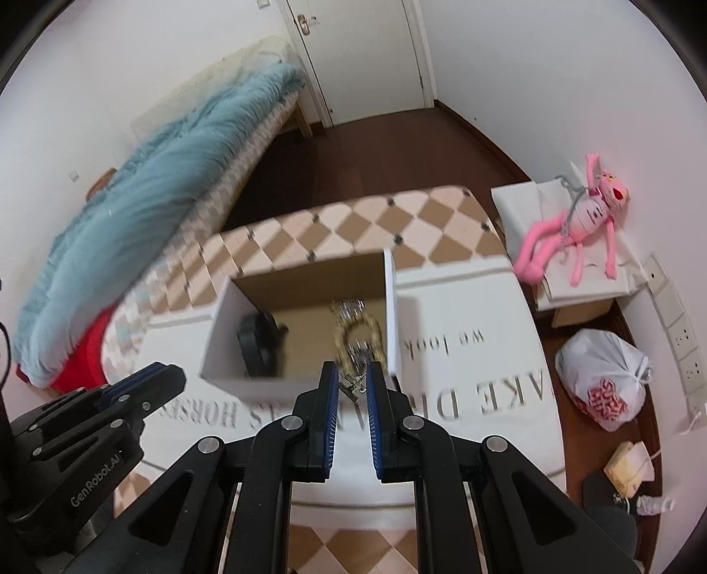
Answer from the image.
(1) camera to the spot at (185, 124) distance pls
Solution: 51.5 inches.
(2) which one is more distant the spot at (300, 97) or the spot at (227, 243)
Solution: The spot at (300, 97).
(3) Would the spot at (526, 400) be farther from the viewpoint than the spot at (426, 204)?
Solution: No.
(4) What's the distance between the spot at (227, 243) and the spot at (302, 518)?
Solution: 17.5 inches.
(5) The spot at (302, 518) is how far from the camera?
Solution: 7.4 inches.
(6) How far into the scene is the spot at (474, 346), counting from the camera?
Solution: 9.6 inches.
